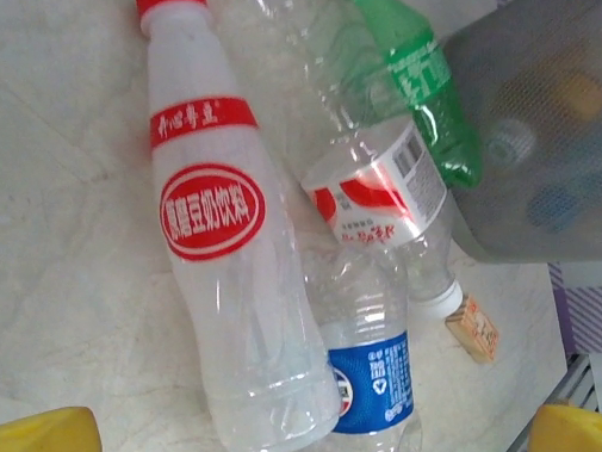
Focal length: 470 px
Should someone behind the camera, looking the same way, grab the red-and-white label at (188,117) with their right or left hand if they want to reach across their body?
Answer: right
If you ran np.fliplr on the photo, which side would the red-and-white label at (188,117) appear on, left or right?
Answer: right
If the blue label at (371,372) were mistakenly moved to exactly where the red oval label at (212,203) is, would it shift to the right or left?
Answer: left
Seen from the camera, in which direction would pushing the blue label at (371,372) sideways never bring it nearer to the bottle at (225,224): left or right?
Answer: right
